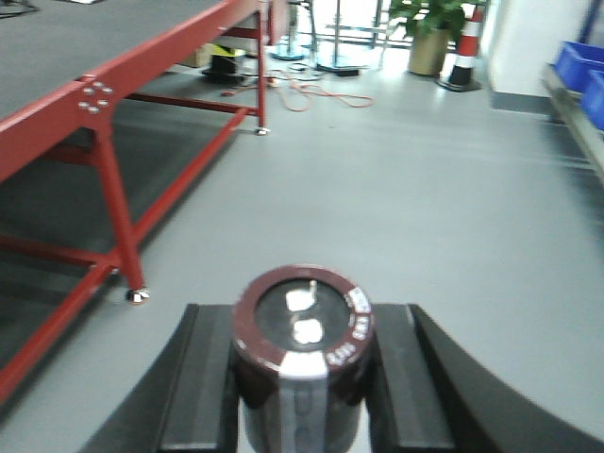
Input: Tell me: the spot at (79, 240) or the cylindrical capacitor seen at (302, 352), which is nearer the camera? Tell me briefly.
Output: The cylindrical capacitor seen at (302, 352), it seems.
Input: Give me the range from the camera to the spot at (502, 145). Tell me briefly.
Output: Approximately 2.57 metres.
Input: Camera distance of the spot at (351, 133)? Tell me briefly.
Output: 2.65 metres or so.
